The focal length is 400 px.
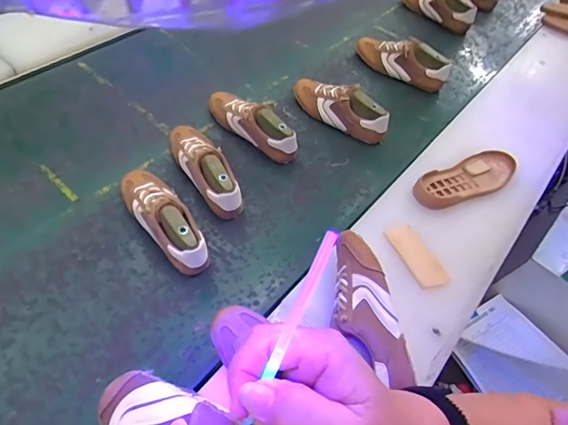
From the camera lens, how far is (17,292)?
0.67 m

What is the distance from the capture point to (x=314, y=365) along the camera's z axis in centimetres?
21.1

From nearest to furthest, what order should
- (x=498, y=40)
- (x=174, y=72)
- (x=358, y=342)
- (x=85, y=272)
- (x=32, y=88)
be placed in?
(x=358, y=342) → (x=85, y=272) → (x=32, y=88) → (x=174, y=72) → (x=498, y=40)

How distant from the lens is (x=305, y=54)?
1.21 metres

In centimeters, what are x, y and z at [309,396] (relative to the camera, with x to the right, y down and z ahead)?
(1.3, 9.1, 20.2)

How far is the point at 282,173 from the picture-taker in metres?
0.91

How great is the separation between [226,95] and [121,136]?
269mm

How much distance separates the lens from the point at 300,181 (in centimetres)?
89.5

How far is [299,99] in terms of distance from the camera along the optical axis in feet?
3.42

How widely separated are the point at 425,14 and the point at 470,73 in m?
0.35

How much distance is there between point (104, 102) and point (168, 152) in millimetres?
244

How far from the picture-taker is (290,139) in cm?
88.1

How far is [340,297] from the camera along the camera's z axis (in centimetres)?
61.3

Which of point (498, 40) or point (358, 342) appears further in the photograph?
point (498, 40)

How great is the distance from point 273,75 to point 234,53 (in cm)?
12.6

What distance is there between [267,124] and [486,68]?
85.9cm

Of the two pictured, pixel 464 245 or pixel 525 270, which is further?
pixel 525 270

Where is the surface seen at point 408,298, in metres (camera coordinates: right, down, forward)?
(0.207, 0.143, 0.682)

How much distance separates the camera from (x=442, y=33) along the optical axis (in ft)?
4.62

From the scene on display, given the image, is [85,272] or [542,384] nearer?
[85,272]

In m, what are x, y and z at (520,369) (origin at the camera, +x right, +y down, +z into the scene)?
(0.485, 0.322, 0.851)

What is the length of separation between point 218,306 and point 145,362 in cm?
14.3

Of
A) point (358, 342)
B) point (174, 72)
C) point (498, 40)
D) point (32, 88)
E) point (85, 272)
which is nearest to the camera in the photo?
point (358, 342)
